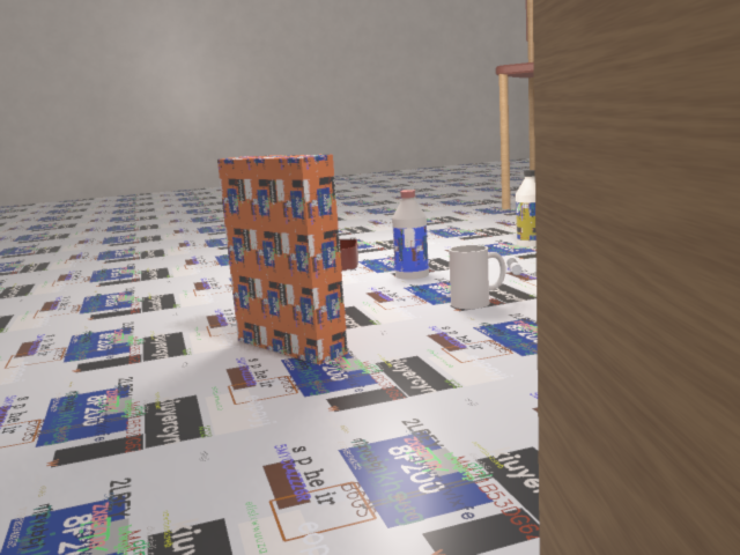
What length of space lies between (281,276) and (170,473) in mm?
351

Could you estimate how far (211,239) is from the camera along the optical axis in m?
2.060

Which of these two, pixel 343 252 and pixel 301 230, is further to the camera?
pixel 343 252

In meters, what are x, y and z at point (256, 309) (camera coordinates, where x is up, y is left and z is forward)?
(-0.047, 0.167, 1.007)

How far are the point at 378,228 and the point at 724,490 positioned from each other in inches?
74.17

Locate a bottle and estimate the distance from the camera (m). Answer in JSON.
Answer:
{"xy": [526, 211], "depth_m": 1.614}

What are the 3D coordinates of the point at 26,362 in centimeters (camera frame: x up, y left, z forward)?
(-12.7, 51.3, 102.6)

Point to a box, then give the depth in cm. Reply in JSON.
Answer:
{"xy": [285, 253], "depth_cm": 93.2}

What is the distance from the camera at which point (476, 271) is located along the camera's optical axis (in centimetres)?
113.4

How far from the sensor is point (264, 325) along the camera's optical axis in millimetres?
1001

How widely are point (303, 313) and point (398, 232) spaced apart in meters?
0.488

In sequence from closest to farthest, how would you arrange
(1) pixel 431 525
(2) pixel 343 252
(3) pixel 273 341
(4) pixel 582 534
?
(4) pixel 582 534 < (1) pixel 431 525 < (3) pixel 273 341 < (2) pixel 343 252

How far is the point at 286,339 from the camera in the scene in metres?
0.970

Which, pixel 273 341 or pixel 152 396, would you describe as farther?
pixel 273 341

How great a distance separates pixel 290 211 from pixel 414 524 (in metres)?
0.475

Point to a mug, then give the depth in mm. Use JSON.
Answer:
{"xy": [472, 275], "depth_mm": 1135}

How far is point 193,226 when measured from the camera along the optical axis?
239.0 centimetres

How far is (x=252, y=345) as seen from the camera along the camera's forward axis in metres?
1.033

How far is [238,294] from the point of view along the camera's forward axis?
1.030m

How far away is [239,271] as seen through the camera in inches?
39.98
